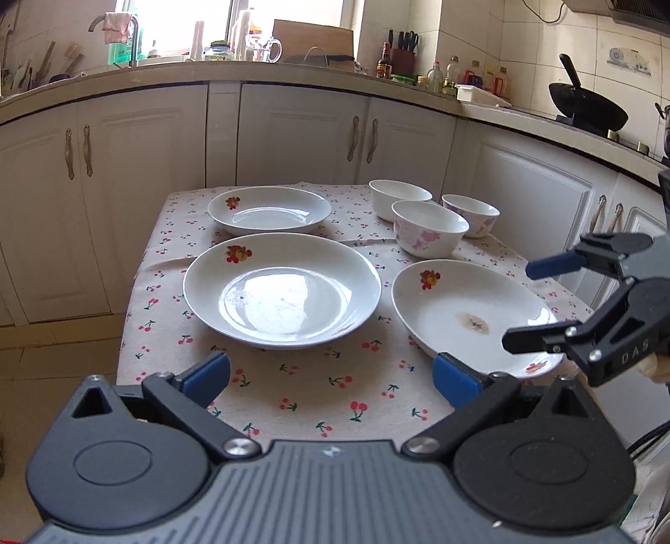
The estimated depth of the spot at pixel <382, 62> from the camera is 112.2 cm.
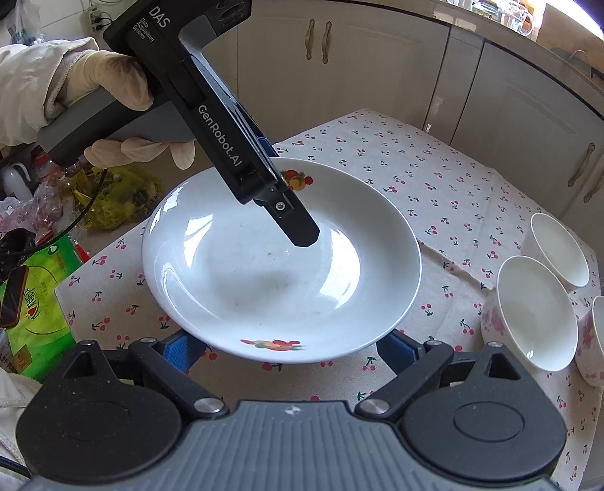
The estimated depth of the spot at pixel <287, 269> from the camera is 16.4 cm.
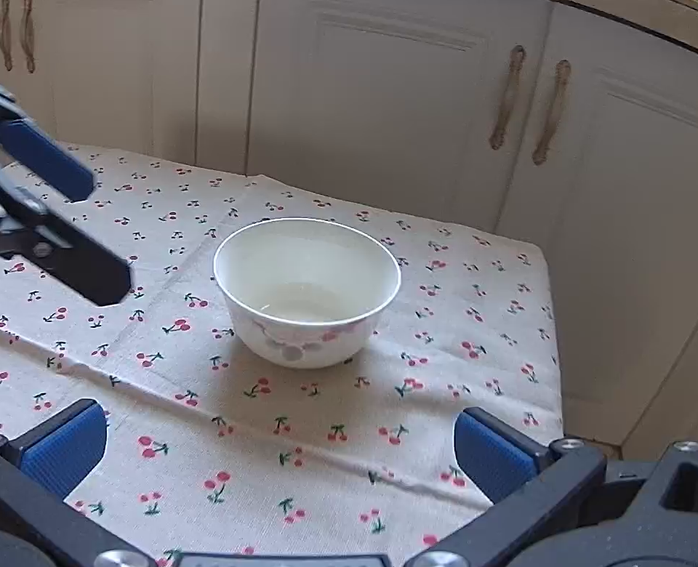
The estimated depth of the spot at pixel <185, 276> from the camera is 38.0 cm.
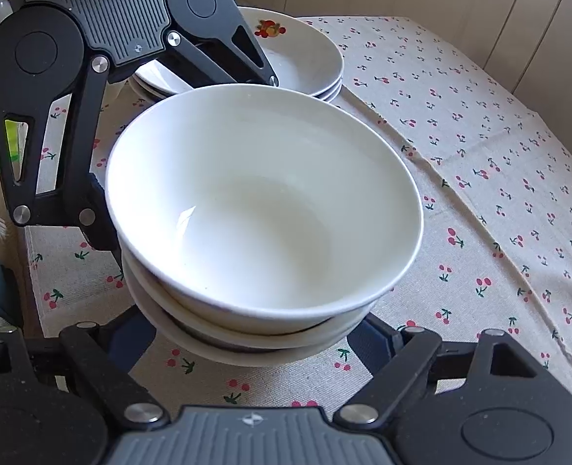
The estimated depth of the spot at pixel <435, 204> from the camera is 26.7 cm.
